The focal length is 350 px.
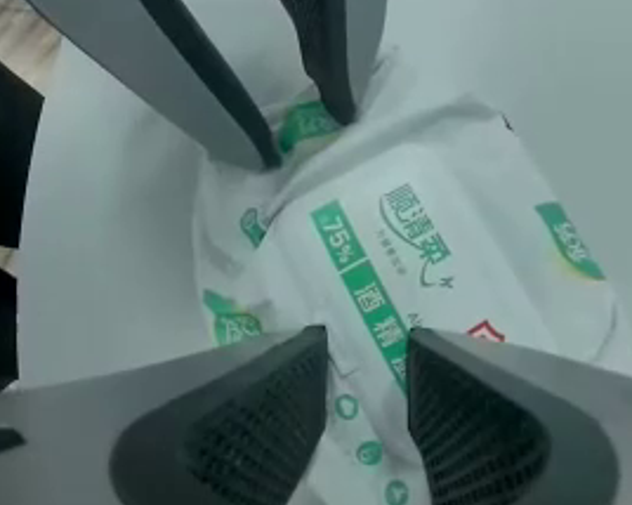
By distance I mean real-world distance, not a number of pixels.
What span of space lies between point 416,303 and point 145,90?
10.5cm

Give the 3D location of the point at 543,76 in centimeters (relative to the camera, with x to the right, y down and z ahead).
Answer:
(12.0, -8.8, 14.8)

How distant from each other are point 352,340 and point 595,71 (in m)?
0.192

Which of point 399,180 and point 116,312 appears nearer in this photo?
point 399,180

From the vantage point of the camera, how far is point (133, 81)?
9.0 cm

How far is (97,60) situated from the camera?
81 millimetres

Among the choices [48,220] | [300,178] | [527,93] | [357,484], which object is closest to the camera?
[357,484]

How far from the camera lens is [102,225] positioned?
0.548 ft

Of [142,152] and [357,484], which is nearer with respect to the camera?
[357,484]

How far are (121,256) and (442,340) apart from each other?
0.465ft

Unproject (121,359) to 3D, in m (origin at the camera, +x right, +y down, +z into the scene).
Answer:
(-0.085, 0.049, 0.154)

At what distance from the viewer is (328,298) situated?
12.0cm

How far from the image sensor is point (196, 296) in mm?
153

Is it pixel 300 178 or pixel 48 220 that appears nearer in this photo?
pixel 300 178

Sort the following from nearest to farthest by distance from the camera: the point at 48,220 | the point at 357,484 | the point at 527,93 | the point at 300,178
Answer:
the point at 357,484 → the point at 300,178 → the point at 527,93 → the point at 48,220

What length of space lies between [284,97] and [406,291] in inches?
4.25

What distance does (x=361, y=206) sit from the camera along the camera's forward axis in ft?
0.394

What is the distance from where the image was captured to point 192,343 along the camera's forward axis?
0.493ft

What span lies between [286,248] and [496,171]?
0.082 meters

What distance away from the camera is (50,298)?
0.165 meters

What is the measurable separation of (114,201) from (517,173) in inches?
7.17

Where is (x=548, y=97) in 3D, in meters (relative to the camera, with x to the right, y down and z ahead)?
(0.118, -0.074, 0.146)

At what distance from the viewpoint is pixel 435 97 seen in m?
0.120
